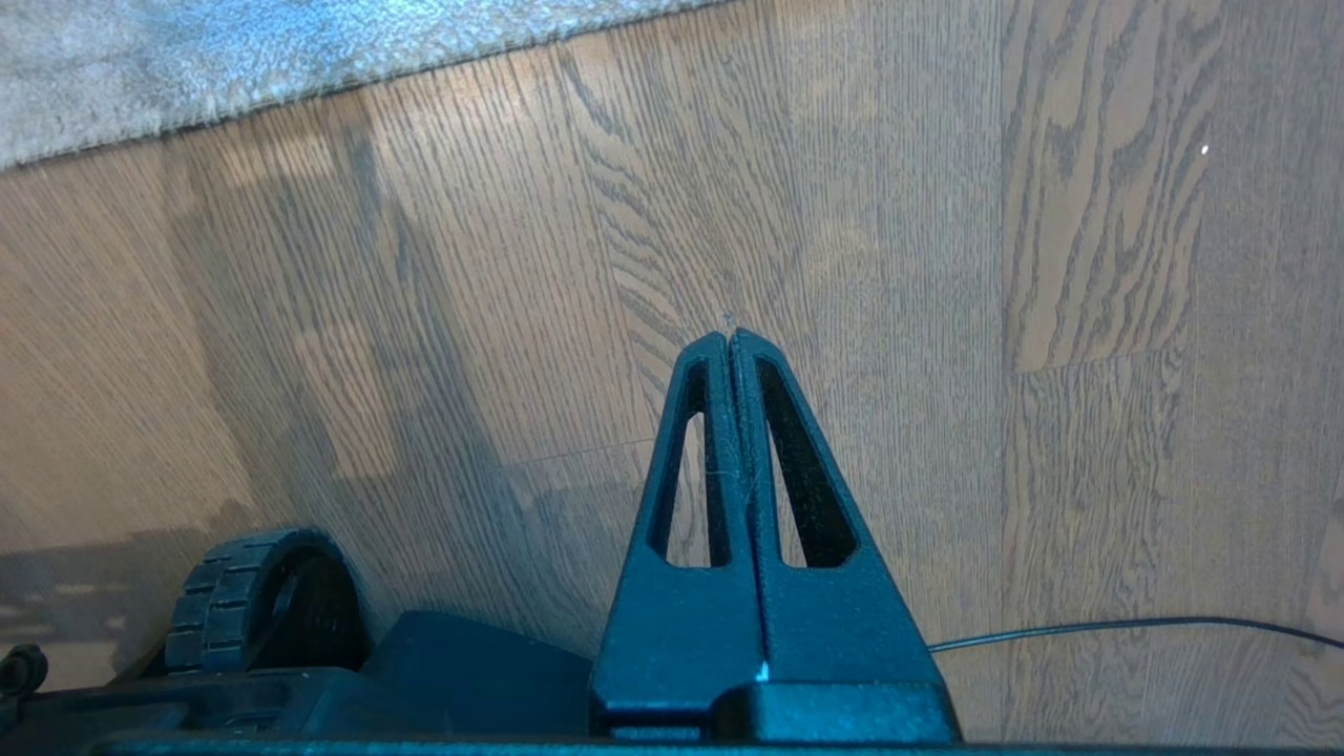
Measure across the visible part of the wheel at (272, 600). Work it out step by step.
Physical size ≈ 12.8 cm
Endpoints: (177, 603), (357, 598)
Size in the image = √((357 - 177)² + (603 - 598)²) = 180 px
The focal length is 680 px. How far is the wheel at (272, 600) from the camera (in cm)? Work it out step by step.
Distance from the camera = focal length × physical size / size in the image = 680 × 12.8 / 180 = 48.4 cm
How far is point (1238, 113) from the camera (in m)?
0.400
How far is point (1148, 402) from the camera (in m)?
0.476
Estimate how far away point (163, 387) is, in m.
0.482
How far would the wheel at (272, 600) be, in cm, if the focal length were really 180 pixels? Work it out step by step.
Distance from the camera = focal length × physical size / size in the image = 180 × 12.8 / 180 = 12.8 cm
